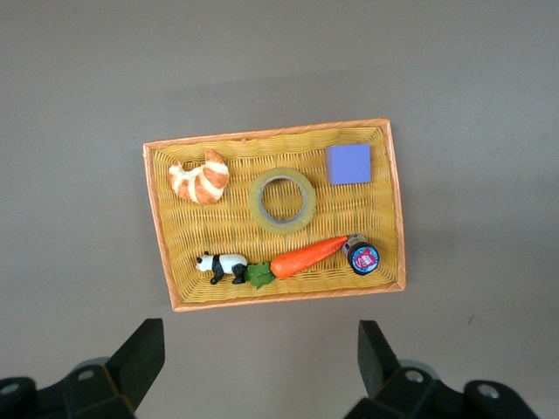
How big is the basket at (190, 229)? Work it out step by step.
Physical size ≈ 39.9 cm
Edge pixels: (155, 228), (400, 202)
Size in pixels = √((400 − 155)² + (228 − 202)²) = 246 px
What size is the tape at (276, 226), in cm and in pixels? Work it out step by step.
Physical size ≈ 11.3 cm
Edge pixels: (248, 201), (315, 201)
Size in pixels = 315 − 248 = 67 px
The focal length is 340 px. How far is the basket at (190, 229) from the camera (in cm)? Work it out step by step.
Depth = focal length × physical size / size in pixels = 340 × 39.9 / 246 = 55.1 cm
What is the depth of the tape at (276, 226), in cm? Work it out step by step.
Depth = focal length × physical size / size in pixels = 340 × 11.3 / 67 = 57.3 cm
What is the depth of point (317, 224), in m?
0.61
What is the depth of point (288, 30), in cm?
57.3
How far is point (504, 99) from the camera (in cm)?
58.4
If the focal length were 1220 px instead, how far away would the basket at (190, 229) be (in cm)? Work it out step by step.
Depth = focal length × physical size / size in pixels = 1220 × 39.9 / 246 = 197.9 cm
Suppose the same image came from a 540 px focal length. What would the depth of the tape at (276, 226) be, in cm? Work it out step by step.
Depth = focal length × physical size / size in pixels = 540 × 11.3 / 67 = 91.1 cm
